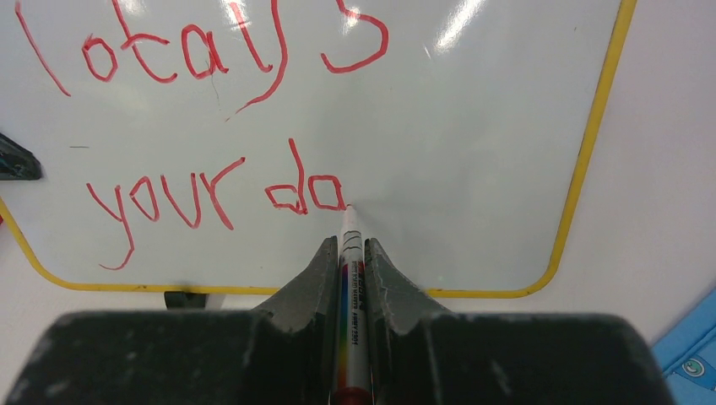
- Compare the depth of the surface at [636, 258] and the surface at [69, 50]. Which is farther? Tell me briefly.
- The farther one is the surface at [636, 258].
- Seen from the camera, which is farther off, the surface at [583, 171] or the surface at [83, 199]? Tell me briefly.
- The surface at [83, 199] is deeper.
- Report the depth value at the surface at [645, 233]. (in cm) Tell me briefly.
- Maybe 27.8 centimeters.
